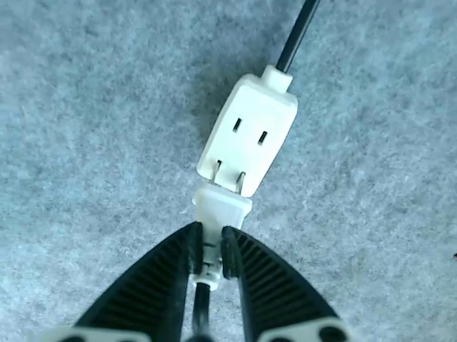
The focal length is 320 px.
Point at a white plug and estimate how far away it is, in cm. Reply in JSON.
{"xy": [258, 114], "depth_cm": 12.9}
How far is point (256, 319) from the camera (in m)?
0.09
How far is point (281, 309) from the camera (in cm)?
8.6
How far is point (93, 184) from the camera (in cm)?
17.1
